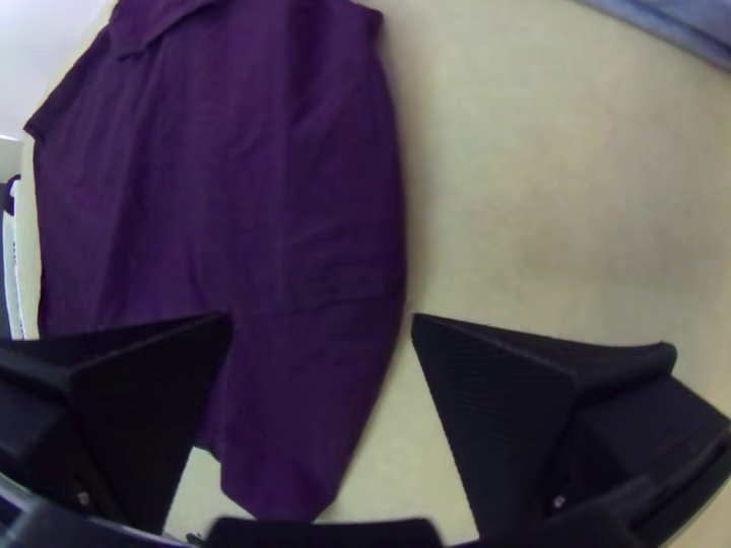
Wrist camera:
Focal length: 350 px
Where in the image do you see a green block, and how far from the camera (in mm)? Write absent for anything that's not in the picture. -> absent
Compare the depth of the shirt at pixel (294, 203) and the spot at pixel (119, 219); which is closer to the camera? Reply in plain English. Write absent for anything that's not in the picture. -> Of the shirt at pixel (294, 203) and the spot at pixel (119, 219), the one in front from the camera's view is the shirt at pixel (294, 203).
